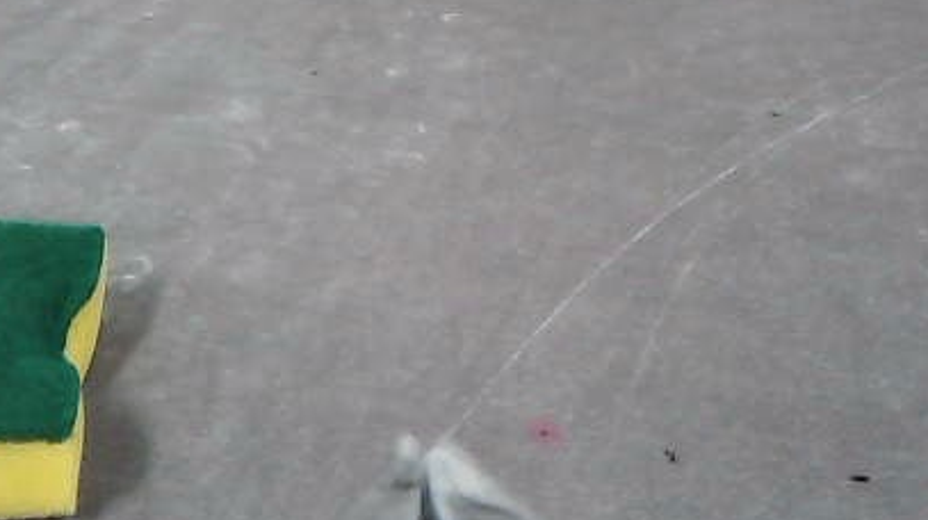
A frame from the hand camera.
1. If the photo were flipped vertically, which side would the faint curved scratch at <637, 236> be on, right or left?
Right.
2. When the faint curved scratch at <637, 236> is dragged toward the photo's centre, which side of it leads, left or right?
Left.
